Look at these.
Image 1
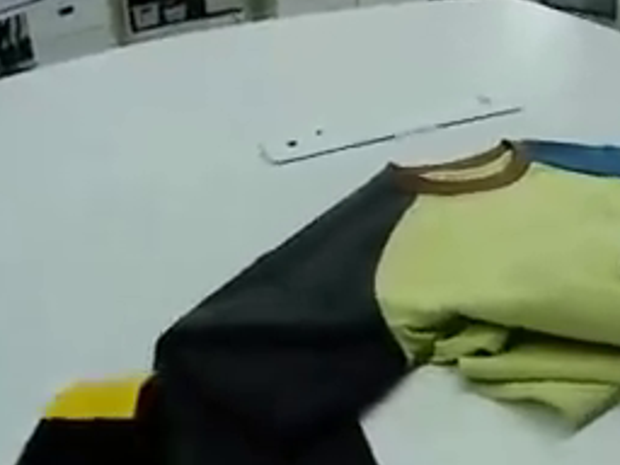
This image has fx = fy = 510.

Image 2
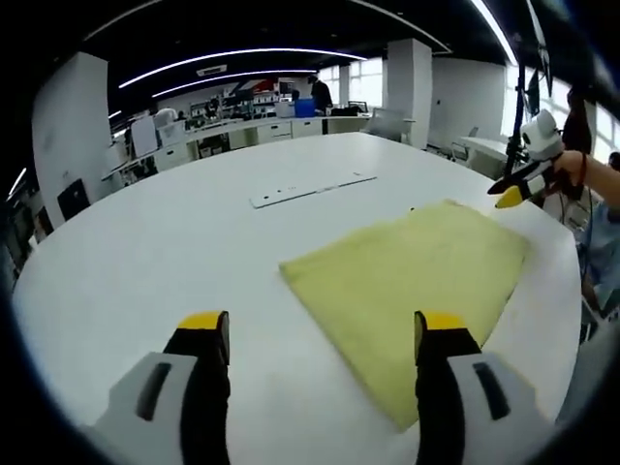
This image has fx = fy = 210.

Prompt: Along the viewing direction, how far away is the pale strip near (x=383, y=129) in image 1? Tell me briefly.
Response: It's 20.2 inches away.

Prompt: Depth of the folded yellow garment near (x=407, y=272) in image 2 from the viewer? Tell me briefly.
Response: Roughly 8.7 inches.

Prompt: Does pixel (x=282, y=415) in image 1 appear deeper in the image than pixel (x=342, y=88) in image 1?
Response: No.

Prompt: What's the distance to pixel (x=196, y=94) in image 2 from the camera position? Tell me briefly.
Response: 164.7 inches, roughly.

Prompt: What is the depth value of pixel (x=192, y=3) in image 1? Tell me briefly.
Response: Approximately 172.3 inches.

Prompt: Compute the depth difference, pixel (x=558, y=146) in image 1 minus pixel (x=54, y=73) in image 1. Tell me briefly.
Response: Looks like -15.0 inches.

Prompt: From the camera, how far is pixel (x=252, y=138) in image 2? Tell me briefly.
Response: Roughly 86.2 inches from the viewpoint.

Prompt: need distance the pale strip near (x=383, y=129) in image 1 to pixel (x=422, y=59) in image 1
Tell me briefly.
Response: Somewhere around 9.7 inches.

